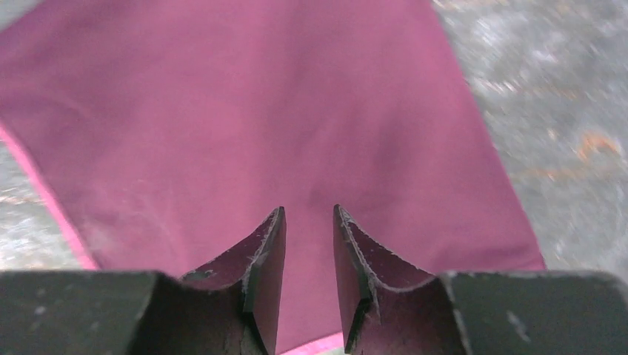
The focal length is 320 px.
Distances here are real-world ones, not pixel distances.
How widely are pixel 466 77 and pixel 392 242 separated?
0.095 m

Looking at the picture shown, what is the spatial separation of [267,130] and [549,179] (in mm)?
150

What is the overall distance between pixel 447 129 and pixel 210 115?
0.128 meters

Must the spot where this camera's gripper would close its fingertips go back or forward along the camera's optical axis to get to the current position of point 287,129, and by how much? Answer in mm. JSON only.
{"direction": "forward", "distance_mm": 25}

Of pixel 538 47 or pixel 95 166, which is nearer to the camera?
pixel 538 47

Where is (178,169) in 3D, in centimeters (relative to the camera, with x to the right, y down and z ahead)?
(-7.8, -0.5, 18.6)

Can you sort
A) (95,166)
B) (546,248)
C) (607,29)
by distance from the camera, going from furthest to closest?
(95,166)
(546,248)
(607,29)

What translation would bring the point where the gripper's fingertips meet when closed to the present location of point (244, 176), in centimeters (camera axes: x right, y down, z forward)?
(-3.7, -1.8, 3.3)

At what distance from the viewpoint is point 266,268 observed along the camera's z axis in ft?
0.276

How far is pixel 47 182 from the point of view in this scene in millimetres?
199

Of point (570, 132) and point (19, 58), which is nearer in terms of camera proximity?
point (570, 132)

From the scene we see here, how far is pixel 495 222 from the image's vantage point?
0.171 meters

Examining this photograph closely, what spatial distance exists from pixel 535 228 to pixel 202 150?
0.187 metres

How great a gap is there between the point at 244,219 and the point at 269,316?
101 mm

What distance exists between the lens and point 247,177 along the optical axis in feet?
0.597

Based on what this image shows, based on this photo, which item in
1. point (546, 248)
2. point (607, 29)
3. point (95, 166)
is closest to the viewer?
point (607, 29)

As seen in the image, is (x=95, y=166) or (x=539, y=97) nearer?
(x=539, y=97)

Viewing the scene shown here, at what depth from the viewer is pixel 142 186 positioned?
0.625 ft

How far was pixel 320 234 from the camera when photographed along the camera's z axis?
18.4 centimetres

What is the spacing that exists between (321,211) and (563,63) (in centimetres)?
14.1

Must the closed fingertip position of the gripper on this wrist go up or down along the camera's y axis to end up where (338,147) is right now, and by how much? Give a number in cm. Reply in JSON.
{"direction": "up", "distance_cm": 3.4}

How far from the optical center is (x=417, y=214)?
17.5cm

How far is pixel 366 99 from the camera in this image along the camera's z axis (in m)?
0.167

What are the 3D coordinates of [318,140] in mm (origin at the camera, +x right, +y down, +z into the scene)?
(3, -21, 174)

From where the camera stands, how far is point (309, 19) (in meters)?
0.164

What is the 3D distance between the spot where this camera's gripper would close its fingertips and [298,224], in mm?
36

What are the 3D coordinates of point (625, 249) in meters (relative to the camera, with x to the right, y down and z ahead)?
(0.163, 0.037, 0.166)
